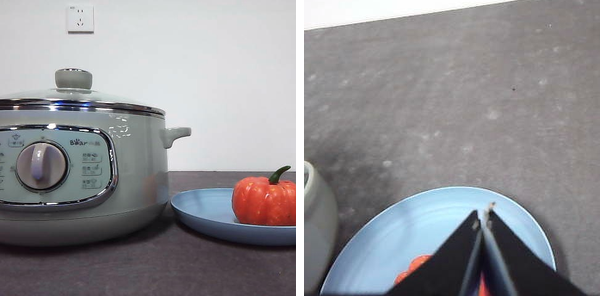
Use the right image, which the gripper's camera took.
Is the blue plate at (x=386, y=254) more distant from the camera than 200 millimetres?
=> Yes.
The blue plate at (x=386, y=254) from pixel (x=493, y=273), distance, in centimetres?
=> 29.4
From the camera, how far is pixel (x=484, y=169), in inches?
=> 16.8
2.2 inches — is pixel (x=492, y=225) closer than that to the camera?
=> No.
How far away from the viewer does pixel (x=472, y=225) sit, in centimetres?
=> 11.3
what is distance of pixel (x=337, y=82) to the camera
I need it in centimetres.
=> 65.8
